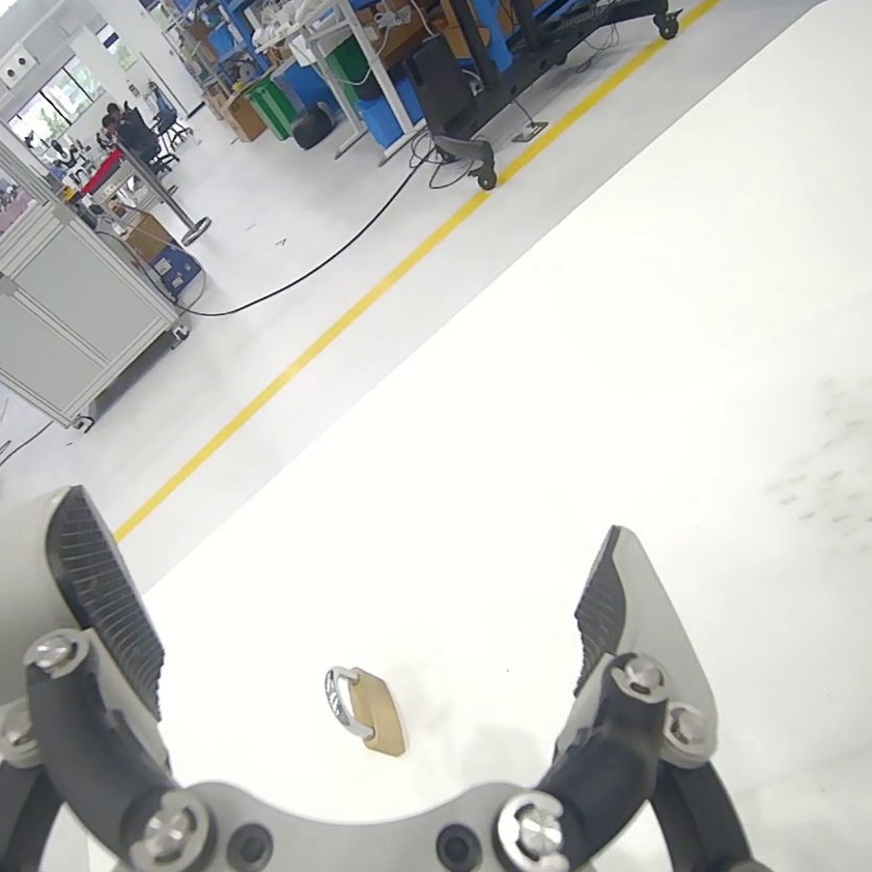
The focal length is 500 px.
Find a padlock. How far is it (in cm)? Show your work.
Pixel: (367, 708)
Endpoints: (345, 668), (389, 756)
Apparent span = √((389 − 345)² + (756 − 668)²) = 98 px
Physical span ≈ 5.3 cm
Depth = focal length × physical span ÷ apparent span = 500 × 5.3 ÷ 98 = 27.0 cm
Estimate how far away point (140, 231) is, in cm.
308.4
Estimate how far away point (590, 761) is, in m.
0.072
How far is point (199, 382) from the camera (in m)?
2.354
